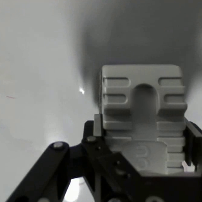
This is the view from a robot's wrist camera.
Query: Which lies at a shorter distance from the camera: the spot at pixel <119, 133> or the spot at pixel <116, 17>?
Result: The spot at pixel <119, 133>.
Query: Need depth of the spot at pixel <101, 139> from the camera. (Unit: centimeters)
Result: ~13.2 cm.
Query: For this image, determine the depth of the grey eraser near <144, 119>. (Unit: centimeters)
Result: ~14.5 cm.
